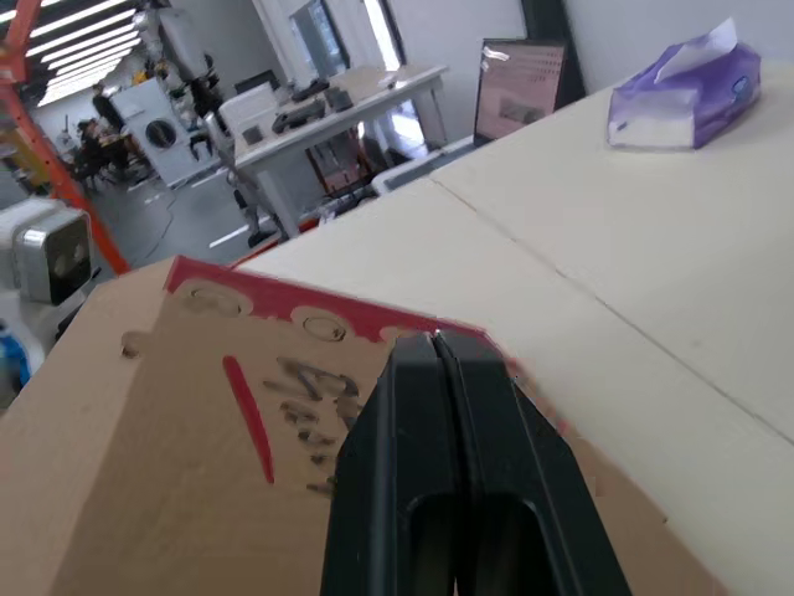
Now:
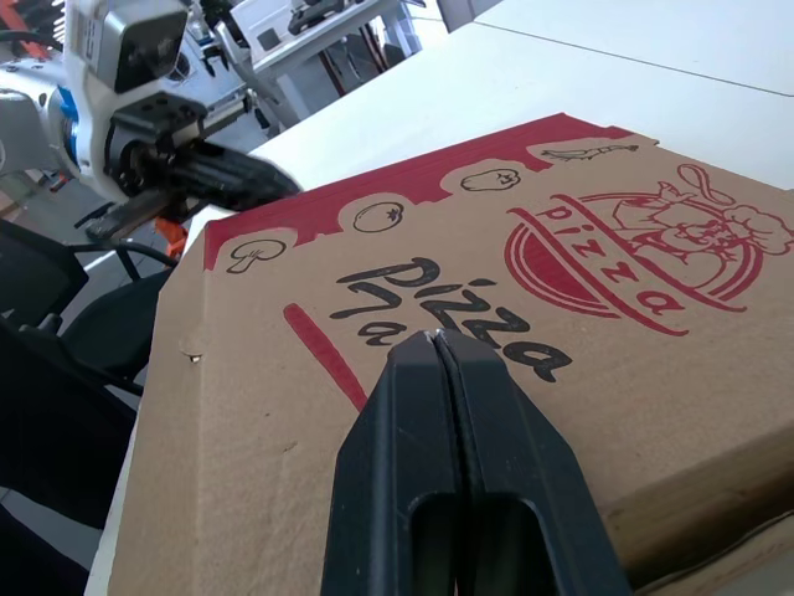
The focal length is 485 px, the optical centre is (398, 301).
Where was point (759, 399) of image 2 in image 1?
out of view
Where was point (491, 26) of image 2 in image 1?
[443, 186]
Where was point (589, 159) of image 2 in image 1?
hidden
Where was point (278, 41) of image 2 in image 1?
[261, 137]
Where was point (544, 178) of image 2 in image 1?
hidden
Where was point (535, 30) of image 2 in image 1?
[477, 203]
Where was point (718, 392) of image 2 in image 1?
out of view
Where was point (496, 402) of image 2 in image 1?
on the gripper
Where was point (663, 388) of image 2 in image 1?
out of view
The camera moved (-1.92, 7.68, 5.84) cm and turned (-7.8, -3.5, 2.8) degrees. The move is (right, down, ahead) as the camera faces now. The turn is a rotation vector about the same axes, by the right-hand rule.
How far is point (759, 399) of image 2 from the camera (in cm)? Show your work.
Same point in image 1: out of view, so can't triangulate
Depth by eye ~ 9.2 cm
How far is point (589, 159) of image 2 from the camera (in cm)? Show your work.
Same point in image 1: hidden, so can't triangulate
Depth by eye ~ 18.7 cm
